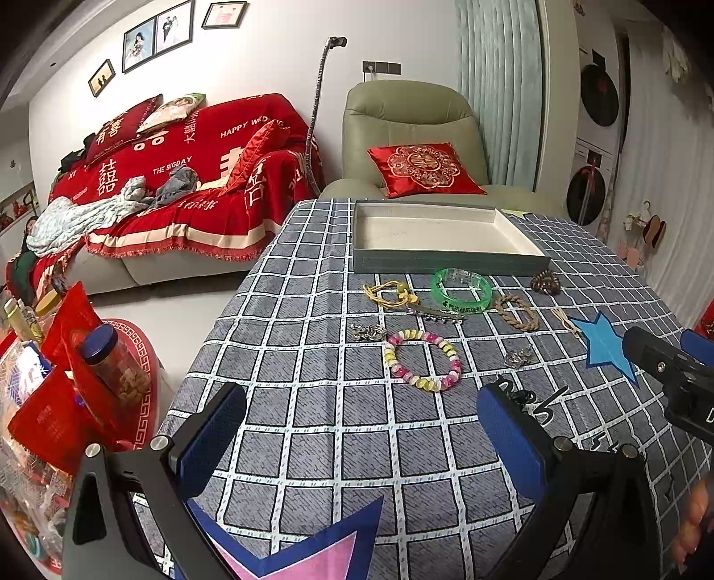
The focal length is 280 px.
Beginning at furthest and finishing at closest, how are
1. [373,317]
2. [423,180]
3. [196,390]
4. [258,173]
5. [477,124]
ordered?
1. [477,124]
2. [423,180]
3. [258,173]
4. [373,317]
5. [196,390]

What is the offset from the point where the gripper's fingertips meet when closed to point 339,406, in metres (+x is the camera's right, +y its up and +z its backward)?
(-0.016, -0.044, -0.073)

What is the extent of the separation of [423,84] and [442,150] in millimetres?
494

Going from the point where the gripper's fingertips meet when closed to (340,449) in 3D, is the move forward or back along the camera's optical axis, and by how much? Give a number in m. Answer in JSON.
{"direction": "forward", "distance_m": 0.043}

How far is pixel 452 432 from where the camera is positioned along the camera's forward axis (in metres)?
0.180

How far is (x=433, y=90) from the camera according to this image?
1.124m

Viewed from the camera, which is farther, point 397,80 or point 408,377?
point 397,80

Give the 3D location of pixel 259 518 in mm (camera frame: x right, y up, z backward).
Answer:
(-65, -137, -129)

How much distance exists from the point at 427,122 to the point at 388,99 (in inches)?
9.34

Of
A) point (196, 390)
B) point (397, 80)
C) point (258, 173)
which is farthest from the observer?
point (397, 80)

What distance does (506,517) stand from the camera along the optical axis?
0.121m

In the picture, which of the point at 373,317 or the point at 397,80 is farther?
the point at 397,80

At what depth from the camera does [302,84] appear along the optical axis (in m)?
1.332

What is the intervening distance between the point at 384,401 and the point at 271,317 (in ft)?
0.513

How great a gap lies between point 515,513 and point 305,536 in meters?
0.137

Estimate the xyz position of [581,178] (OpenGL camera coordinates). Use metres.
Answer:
(1.521, 0.870, -1.280)

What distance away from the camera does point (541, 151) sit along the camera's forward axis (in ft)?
3.335

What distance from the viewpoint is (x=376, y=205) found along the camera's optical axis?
495mm

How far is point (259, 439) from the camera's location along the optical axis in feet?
0.584

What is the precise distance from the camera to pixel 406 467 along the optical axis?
0.161 metres

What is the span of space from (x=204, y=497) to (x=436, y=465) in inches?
6.48

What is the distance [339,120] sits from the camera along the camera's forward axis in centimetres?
150.9

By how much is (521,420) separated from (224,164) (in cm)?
171.8

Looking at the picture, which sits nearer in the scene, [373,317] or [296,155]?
[373,317]

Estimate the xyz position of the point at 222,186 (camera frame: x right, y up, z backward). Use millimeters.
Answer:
(-721, 619, -1211)

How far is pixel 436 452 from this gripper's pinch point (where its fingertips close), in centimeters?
9.5

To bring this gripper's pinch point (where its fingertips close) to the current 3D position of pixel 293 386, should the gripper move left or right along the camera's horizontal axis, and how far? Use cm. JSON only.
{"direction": "left", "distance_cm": 5.6}
